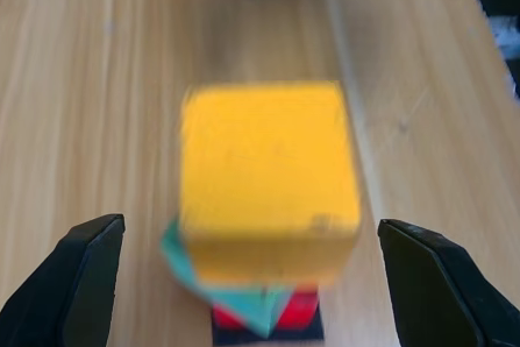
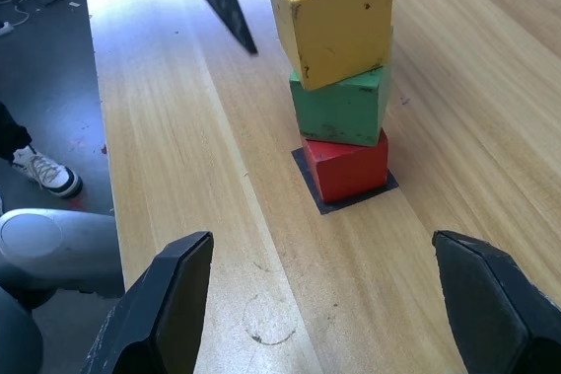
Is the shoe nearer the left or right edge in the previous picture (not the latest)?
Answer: right
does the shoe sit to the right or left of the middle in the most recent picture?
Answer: left
